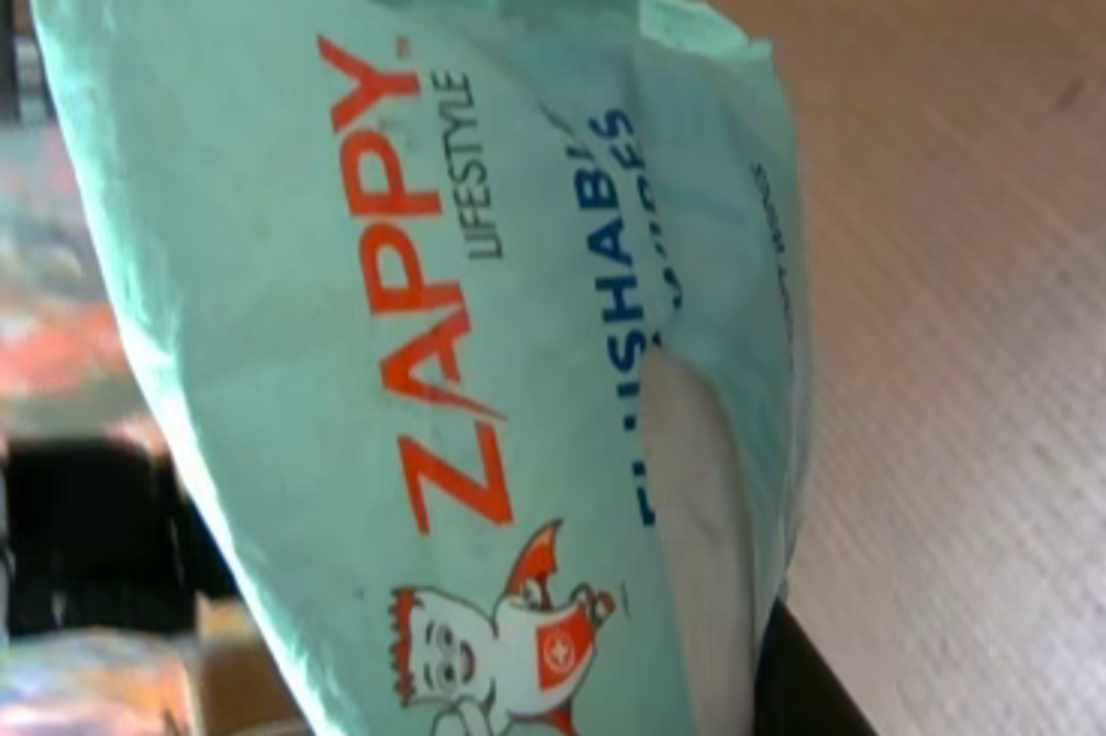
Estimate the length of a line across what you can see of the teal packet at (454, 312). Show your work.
Physical size ~ 5.3 cm
Opposite edges: (141, 390), (801, 227)
Apparent size = sqrt((801 - 141)**2 + (390 - 227)**2) = 680 px
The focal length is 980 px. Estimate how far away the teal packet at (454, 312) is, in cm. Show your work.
Depth = focal length * physical size / apparent size = 980 * 5.3 / 680 = 7.6 cm
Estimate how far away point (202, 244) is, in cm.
6.8
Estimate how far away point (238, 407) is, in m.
0.066
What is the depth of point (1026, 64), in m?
0.149
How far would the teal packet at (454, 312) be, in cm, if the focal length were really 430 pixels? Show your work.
Depth = focal length * physical size / apparent size = 430 * 5.3 / 680 = 3.4 cm
